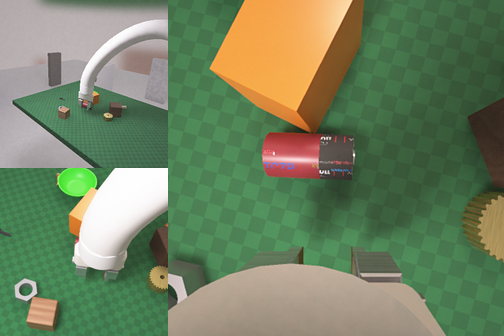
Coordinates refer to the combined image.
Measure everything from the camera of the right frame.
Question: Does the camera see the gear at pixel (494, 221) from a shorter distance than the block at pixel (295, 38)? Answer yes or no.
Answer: No.

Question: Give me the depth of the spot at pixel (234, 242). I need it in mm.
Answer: Roughly 178 mm.

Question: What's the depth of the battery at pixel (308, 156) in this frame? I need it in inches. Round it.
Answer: Roughly 6 in.

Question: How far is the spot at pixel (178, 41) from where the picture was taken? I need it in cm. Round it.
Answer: Roughly 19 cm.

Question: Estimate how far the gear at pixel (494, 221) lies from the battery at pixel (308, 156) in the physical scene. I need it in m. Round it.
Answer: Roughly 0.13 m.

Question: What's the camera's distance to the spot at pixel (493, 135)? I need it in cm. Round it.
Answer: Roughly 15 cm.

